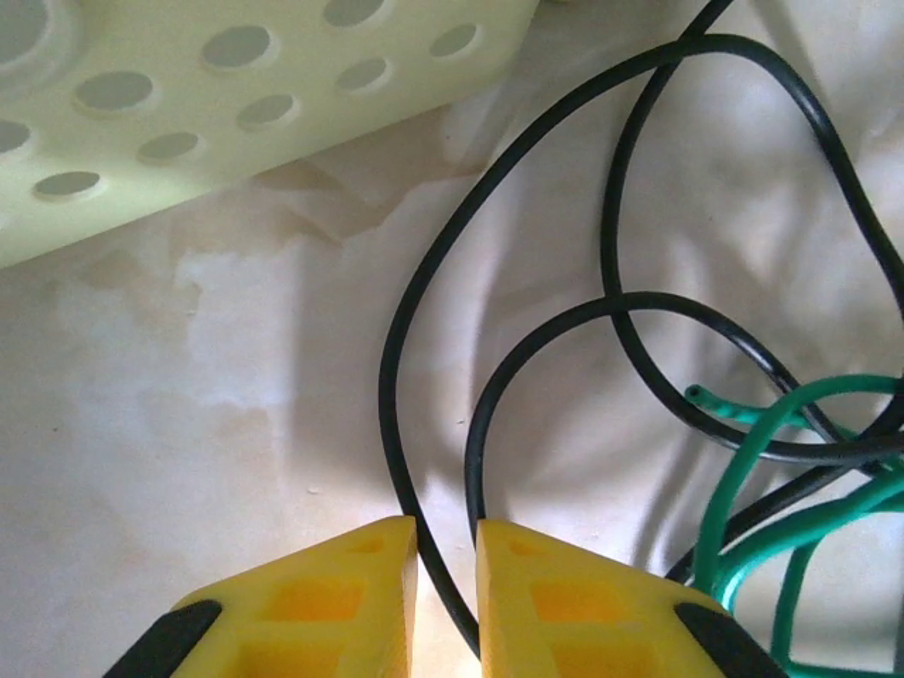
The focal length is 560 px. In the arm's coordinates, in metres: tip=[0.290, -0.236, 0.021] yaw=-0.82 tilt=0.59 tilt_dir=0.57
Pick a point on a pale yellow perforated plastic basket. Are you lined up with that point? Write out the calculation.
Pale yellow perforated plastic basket: pixel (143, 105)
Spot straight below the gripper: (442, 537)
Error right in the image ≈ -0.042 m
Error up in the image ≈ 0.059 m
Image right, in the arm's axes = (cos(yaw), sin(yaw)) = (cos(-0.82), sin(-0.82)) = (0.682, -0.731)
Image up, in the arm's axes = (-sin(yaw), cos(yaw)) = (0.731, 0.682)
Move = error right × image right + error up × image up = -0.042 × (0.682, -0.731) + 0.059 × (0.731, 0.682) = (0.014, 0.071) m
New position = tip + move = (0.290, -0.236) + (0.014, 0.071) = (0.304, -0.165) m
Distance to move = √(0.014² + 0.071²) = 0.072 m
Lined up (within 0.02 m)? 0.072 ≥ 0.02, so no
